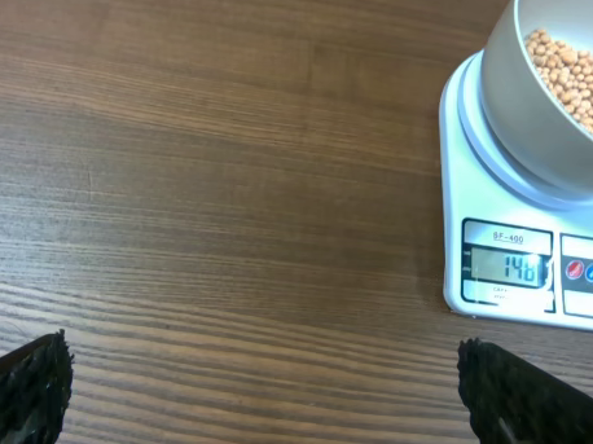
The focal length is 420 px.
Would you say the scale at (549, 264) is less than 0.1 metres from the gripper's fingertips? nope
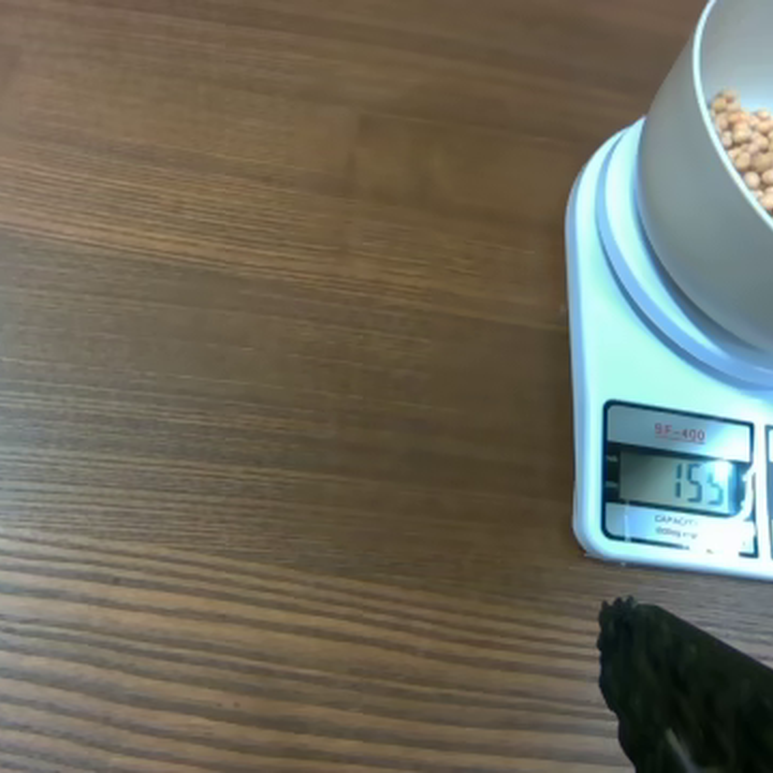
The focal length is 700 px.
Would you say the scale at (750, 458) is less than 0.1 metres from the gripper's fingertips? nope
